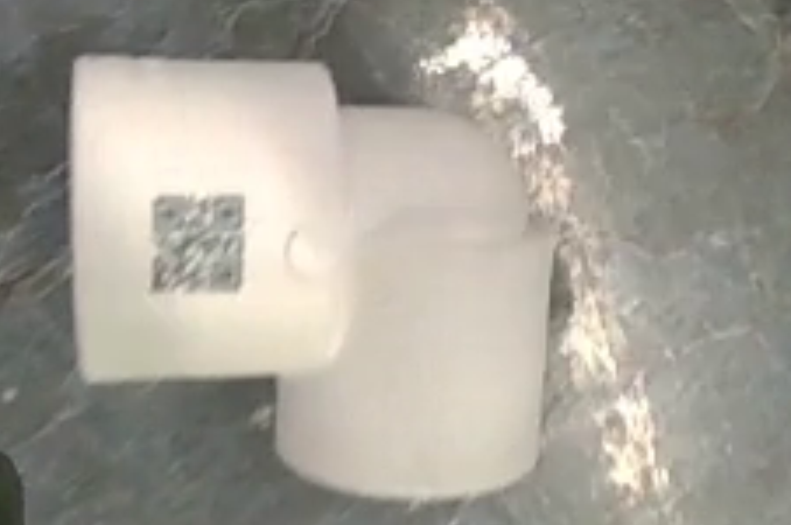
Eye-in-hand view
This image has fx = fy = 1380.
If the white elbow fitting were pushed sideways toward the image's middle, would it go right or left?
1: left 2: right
2

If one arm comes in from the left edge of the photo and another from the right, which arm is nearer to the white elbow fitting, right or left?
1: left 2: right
1

